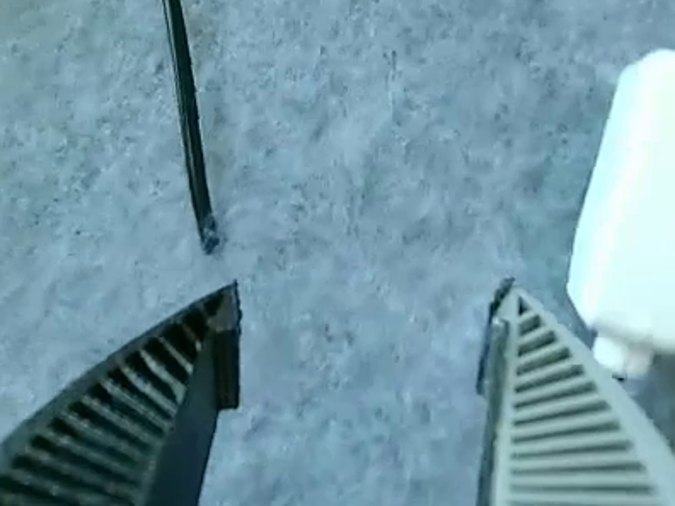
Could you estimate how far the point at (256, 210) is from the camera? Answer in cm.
~18.8cm
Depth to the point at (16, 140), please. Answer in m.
~0.220m
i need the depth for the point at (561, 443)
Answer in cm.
~9.5cm
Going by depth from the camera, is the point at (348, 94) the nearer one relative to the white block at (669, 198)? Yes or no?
No
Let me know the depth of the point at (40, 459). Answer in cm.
~8.9cm
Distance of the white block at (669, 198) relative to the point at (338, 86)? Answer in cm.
~7.6cm
